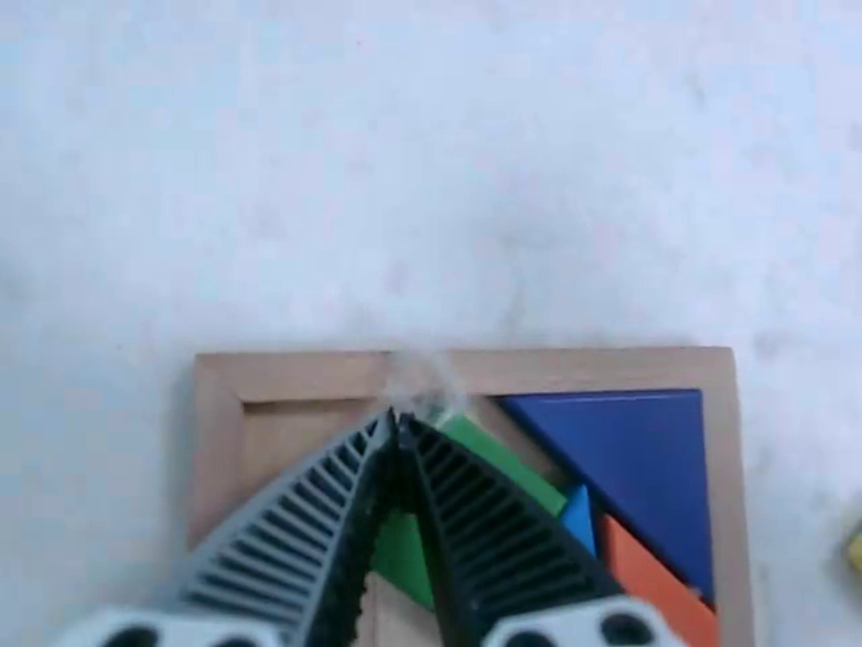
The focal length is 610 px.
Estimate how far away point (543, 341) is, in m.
0.130
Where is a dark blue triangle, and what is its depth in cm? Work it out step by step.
Pixel: (626, 452)
Opposite edges: (602, 503), (702, 403)
Apparent size = sqrt((702 - 602)^2 + (503 - 403)^2) = 141 px
Actual size ≈ 3.0 cm
Distance from the camera = focal length * actual size / apparent size = 610 * 3.0 / 141 = 13.0 cm
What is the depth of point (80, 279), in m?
0.113
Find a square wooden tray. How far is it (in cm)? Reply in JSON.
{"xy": [472, 368], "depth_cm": 12.1}
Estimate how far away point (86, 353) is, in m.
0.113
